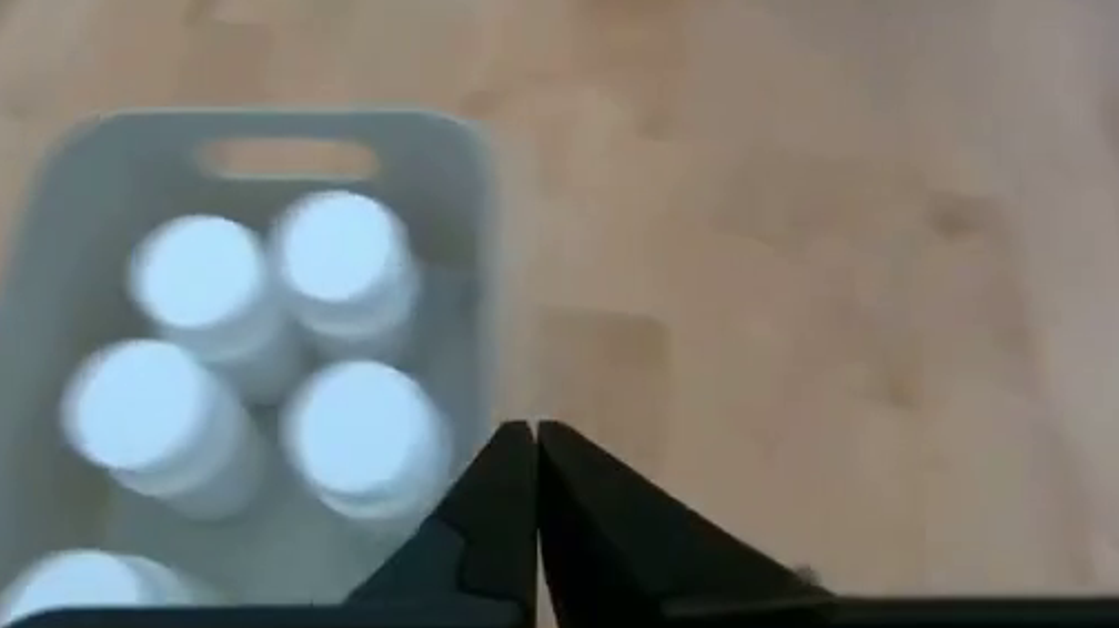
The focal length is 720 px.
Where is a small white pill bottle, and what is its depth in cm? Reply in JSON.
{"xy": [345, 262], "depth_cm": 20.4}
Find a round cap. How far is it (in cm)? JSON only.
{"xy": [358, 420], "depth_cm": 18.7}
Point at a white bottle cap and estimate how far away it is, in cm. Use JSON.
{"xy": [83, 578], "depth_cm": 16.8}
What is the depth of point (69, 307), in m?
0.219
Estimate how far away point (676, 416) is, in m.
0.257
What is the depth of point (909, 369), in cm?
26.1
